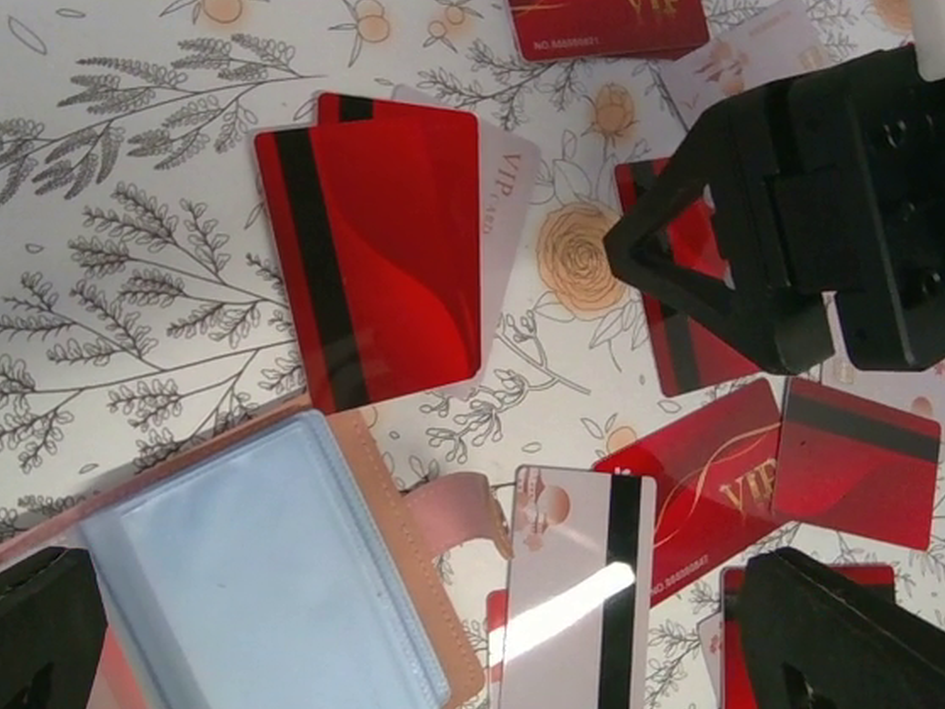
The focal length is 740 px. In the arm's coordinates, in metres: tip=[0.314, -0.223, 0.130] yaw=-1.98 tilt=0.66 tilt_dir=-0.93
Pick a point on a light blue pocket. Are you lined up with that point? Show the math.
Light blue pocket: at (273, 635)
Where the gripper would land, going straight down: (274, 500)
Gap right in the picture: about 0.000 m
Gap up in the picture: about -0.036 m
Picture right, in the arm's axes = (cos(yaw), sin(yaw)) = (cos(-1.98), sin(-1.98)) = (-0.398, -0.917)
Picture up, in the arm's axes = (-sin(yaw), cos(yaw)) = (0.917, -0.398)
Move = gap right * picture right + gap up * picture up = 0.000 * (-0.398, -0.917) + (-0.036) * (0.917, -0.398) = (-0.033, 0.014) m
Target = tip + move = (0.314, -0.223) + (-0.033, 0.014) = (0.281, -0.209) m
Distance to move = sqrt((-0.033)^2 + 0.014^2) = 0.036 m
Lined up (within 0.02 m)? 0.036 >= 0.02, so no
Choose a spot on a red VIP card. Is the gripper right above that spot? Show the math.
Red VIP card: at (708, 457)
Where the gripper would land, going straight down: (274, 500)
Gap right in the picture: about 0.158 m
Gap up in the picture: about 0.007 m
Picture right, in the arm's axes = (cos(yaw), sin(yaw)) = (cos(-1.98), sin(-1.98)) = (-0.398, -0.917)
Picture up, in the arm's axes = (-sin(yaw), cos(yaw)) = (0.917, -0.398)
Move = gap right * picture right + gap up * picture up = 0.158 * (-0.398, -0.917) + 0.007 * (0.917, -0.398) = (-0.056, -0.148) m
Target = tip + move = (0.314, -0.223) + (-0.056, -0.148) = (0.258, -0.371) m
Distance to move = sqrt((-0.056)^2 + (-0.148)^2) = 0.158 m
Lined up (within 0.02 m)? 0.158 >= 0.02, so no
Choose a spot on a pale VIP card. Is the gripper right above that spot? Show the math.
Pale VIP card: at (583, 511)
Where the gripper would land, going straight down: (274, 500)
Gap right in the picture: about 0.104 m
Gap up in the picture: about -0.009 m
Picture right, in the arm's axes = (cos(yaw), sin(yaw)) = (cos(-1.98), sin(-1.98)) = (-0.398, -0.917)
Picture up, in the arm's axes = (-sin(yaw), cos(yaw)) = (0.917, -0.398)
Move = gap right * picture right + gap up * picture up = 0.104 * (-0.398, -0.917) + (-0.009) * (0.917, -0.398) = (-0.050, -0.092) m
Target = tip + move = (0.314, -0.223) + (-0.050, -0.092) = (0.264, -0.315) m
Distance to move = sqrt((-0.050)^2 + (-0.092)^2) = 0.105 m
Lined up (within 0.02 m)? 0.105 >= 0.02, so no
